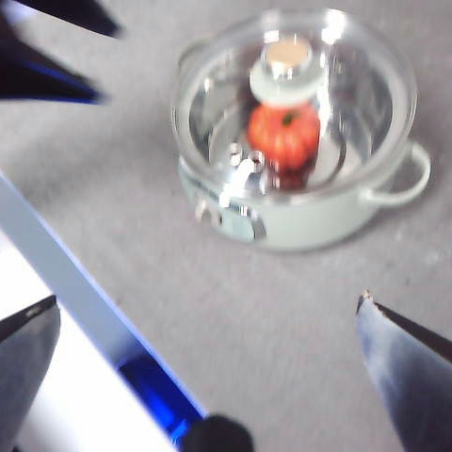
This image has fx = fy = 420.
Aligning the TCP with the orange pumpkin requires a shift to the right.
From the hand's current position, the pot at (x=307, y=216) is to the right.
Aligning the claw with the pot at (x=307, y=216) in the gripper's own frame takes 93 mm to the right and 65 mm down.
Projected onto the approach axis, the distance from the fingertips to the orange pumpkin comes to 331 mm.
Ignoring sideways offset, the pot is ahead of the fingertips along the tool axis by 261 mm.
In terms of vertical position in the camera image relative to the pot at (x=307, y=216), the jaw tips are further down.
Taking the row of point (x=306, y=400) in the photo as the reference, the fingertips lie above it.
